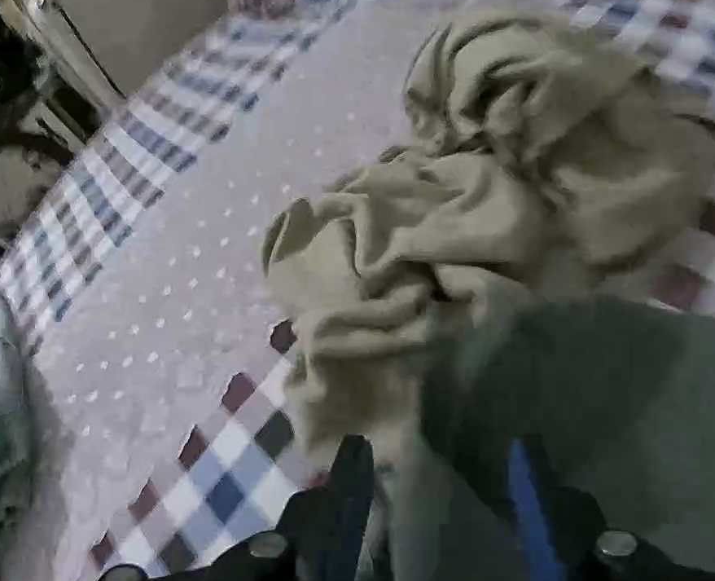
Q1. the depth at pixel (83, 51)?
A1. 34.8 inches

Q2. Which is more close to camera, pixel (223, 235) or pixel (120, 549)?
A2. pixel (120, 549)

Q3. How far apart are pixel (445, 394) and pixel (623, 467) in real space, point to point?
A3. 3.2 inches

